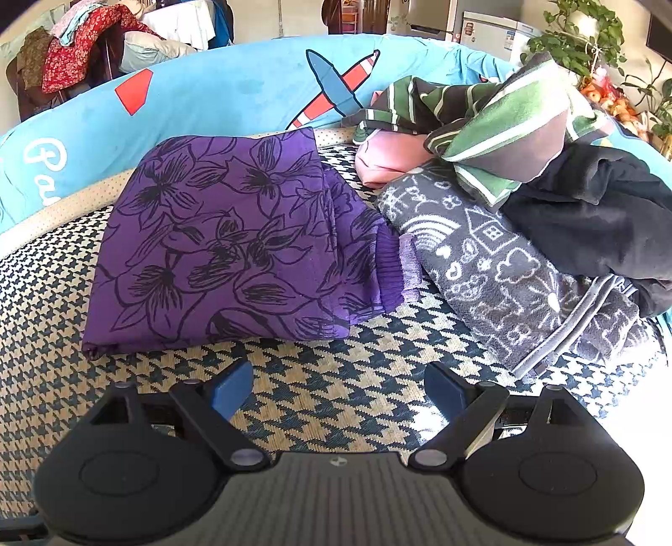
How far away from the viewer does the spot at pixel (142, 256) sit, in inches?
9.6 in

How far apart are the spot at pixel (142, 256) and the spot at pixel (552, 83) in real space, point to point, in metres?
0.361 m

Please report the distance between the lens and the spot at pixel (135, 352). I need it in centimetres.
23.4 cm

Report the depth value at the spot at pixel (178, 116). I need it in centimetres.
36.5 cm

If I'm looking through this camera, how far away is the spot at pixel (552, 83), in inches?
5.7 in

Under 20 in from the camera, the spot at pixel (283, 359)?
yes

